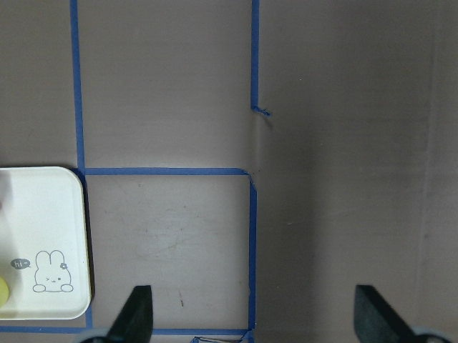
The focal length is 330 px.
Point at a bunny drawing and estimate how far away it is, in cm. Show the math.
Pixel: (53, 278)
Endpoints: (36, 271), (68, 271)
Apparent span = 68 - 36 = 32 px
Real span ≈ 4.6 cm
Distance = focal length · real span / apparent span = 330 · 4.6 / 32 = 47.4 cm
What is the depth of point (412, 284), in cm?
47.6
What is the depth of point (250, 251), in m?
0.47
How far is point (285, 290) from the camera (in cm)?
48.0
